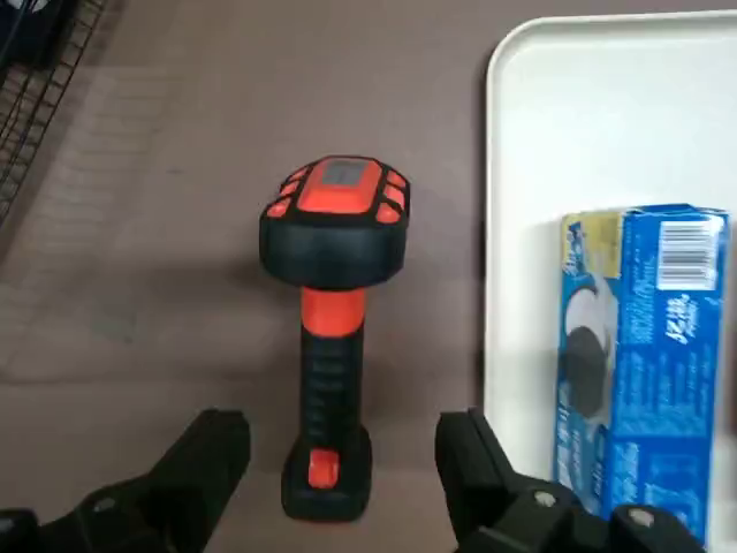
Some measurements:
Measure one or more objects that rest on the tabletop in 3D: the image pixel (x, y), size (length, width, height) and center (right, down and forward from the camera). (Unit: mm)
red black barcode scanner: [335, 228], [184, 63, 95], [-18, 28, 238] mm

